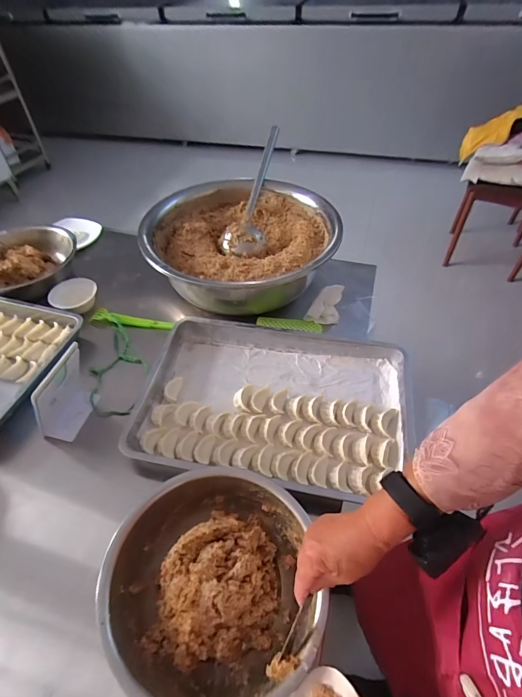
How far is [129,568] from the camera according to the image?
1.528 feet

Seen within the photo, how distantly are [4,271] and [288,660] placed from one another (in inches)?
40.74

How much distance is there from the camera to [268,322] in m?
0.83

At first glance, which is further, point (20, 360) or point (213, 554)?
point (20, 360)

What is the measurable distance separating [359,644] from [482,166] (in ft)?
6.69

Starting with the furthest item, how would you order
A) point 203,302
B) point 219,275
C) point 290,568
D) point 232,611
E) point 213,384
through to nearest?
point 203,302
point 219,275
point 213,384
point 290,568
point 232,611

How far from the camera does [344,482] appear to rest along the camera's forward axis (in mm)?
587

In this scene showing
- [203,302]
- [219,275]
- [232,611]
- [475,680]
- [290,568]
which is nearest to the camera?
[475,680]

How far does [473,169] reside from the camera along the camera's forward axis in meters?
1.84

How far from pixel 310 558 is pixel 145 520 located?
0.840ft

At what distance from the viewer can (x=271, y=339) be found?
0.80 metres

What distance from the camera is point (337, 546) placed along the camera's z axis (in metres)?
0.36

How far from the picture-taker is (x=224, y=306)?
92.1 cm

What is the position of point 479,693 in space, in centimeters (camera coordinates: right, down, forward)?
(20.3, 32.2, 32.1)

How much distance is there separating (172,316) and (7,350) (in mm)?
412

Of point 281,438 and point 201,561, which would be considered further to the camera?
point 281,438

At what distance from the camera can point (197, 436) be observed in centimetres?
62.8

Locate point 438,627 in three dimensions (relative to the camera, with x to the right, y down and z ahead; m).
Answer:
(0.207, 0.328, 0.407)

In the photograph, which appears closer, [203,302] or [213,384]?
[213,384]

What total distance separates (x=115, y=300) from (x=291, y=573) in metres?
0.83

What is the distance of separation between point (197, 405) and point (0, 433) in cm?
40.6

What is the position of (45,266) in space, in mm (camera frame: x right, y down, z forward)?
(-604, -223, 1001)

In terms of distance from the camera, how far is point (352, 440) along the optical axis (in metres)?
0.64
